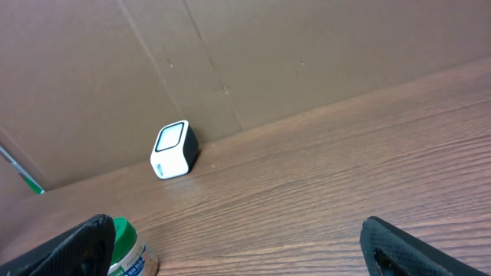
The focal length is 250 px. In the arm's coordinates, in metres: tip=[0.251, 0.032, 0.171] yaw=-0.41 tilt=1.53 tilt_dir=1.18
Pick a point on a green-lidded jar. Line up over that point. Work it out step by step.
Green-lidded jar: at (135, 261)
Where the gripper would land: below the picture
Gap right in the picture ≈ -0.205 m
Gap up in the picture ≈ 0.136 m
Picture right, in the arm's axes = (cos(yaw), sin(yaw)) = (cos(-0.41), sin(-0.41)) = (0.917, -0.399)
Picture up, in the arm's axes = (-sin(yaw), cos(yaw)) = (0.399, 0.917)
Move = gap right × picture right + gap up × picture up = -0.205 × (0.917, -0.399) + 0.136 × (0.399, 0.917) = (-0.134, 0.207) m
Target = tip + move = (0.251, 0.032) + (-0.134, 0.207) = (0.117, 0.239) m
Distance to move = √((-0.134)² + 0.207²) = 0.247 m
Lined up already (within 0.02 m)? 0.247 ≥ 0.02, so no
